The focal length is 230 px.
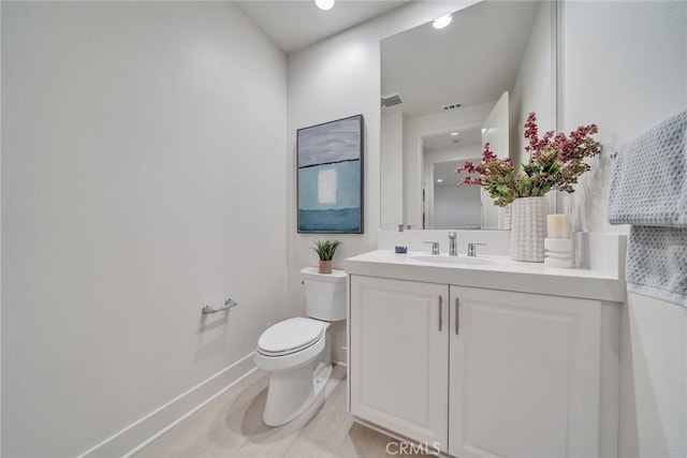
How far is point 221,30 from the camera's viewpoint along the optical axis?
1461 millimetres

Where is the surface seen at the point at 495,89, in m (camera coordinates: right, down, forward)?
(0.86, -0.79, 1.30)

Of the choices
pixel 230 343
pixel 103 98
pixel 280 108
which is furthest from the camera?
pixel 280 108

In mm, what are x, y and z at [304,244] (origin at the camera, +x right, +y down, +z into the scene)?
(-322, 124, 1895)

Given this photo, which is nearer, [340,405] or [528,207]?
[528,207]

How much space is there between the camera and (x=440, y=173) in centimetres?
146

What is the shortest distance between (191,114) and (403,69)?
1.34 metres

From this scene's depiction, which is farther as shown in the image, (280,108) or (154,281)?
(280,108)

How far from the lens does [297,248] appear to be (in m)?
1.92

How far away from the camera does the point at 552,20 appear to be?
3.79 ft

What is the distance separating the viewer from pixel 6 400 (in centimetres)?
75

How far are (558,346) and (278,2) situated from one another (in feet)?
7.61

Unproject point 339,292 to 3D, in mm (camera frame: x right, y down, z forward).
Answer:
(-25, 428, 1557)

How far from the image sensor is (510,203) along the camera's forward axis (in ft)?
3.82

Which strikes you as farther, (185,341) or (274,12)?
(274,12)

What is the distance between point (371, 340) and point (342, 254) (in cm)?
77

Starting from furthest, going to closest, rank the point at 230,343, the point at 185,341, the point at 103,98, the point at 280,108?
the point at 280,108, the point at 230,343, the point at 185,341, the point at 103,98

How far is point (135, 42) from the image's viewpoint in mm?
1070

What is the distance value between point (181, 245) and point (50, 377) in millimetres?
642

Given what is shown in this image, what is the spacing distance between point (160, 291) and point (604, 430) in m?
1.83

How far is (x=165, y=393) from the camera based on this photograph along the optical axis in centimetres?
117

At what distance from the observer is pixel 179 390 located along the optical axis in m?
1.23

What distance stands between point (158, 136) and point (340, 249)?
4.09 feet
